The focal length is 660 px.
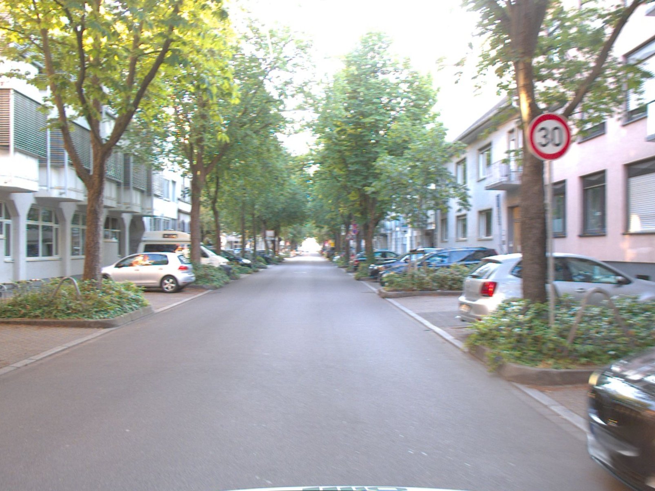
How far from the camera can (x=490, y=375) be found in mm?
8449

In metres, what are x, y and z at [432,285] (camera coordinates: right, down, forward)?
(3.51, 1.27, 22.11)

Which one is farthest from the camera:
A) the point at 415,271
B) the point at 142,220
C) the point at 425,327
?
the point at 142,220

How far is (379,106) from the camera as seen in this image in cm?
3157

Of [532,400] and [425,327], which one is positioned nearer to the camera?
[532,400]

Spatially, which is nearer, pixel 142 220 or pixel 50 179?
pixel 50 179

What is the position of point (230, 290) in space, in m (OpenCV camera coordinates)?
(-3.97, 1.76, 27.09)

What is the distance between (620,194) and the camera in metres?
19.5

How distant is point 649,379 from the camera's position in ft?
13.2

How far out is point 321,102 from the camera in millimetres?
28516

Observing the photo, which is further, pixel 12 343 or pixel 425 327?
pixel 425 327

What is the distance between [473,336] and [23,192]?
718 inches

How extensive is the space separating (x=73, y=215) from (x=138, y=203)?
23.0ft

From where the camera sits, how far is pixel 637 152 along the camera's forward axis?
18.5 metres

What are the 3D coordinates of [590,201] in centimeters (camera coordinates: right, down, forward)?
(895, -145, 2259)

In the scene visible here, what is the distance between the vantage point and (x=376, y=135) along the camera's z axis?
33919mm

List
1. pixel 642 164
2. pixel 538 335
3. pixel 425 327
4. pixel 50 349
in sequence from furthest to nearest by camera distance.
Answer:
1. pixel 642 164
2. pixel 425 327
3. pixel 50 349
4. pixel 538 335

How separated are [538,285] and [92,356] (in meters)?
6.63

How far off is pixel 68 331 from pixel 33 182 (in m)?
11.4

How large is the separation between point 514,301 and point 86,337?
25.8 ft

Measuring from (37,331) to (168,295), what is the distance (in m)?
11.2

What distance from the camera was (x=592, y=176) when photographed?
2170 centimetres

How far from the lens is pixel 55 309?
45.7 ft
